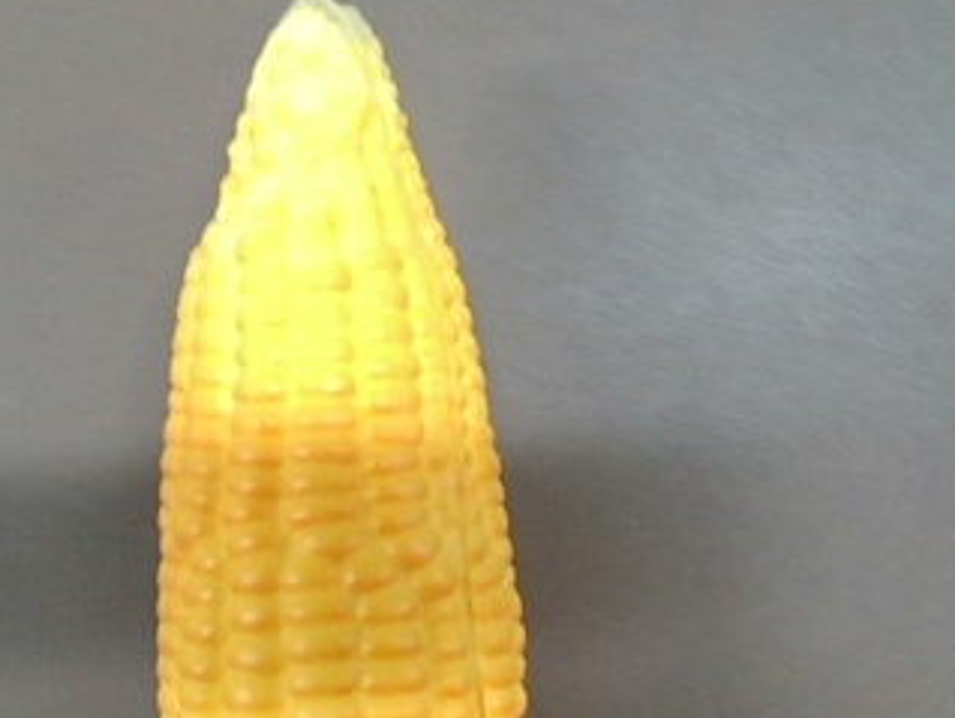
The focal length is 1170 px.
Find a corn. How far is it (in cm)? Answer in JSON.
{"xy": [340, 620], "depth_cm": 13.3}
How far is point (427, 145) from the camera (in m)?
0.180
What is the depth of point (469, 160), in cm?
18.0
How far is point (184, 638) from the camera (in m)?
0.137
